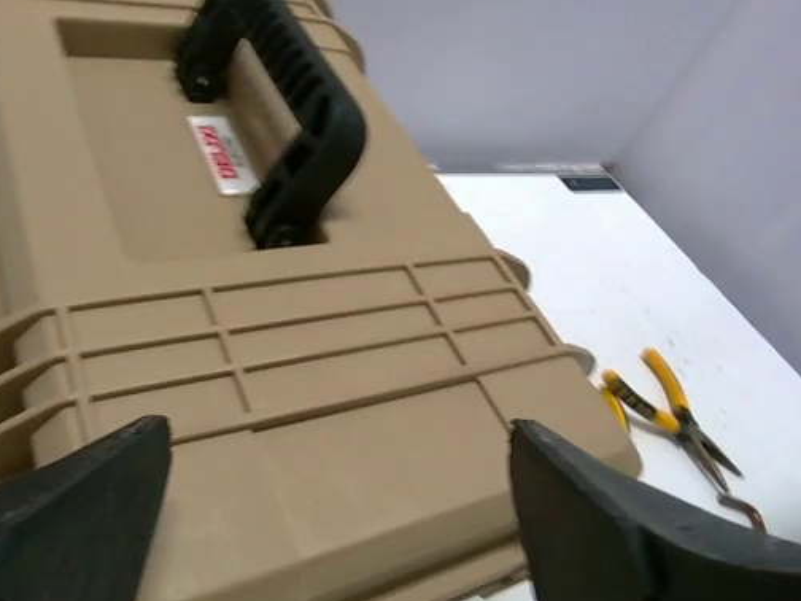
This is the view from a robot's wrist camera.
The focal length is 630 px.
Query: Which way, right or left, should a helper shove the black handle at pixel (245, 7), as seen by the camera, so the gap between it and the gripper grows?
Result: left
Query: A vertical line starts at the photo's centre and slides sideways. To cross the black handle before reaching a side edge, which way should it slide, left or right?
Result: left
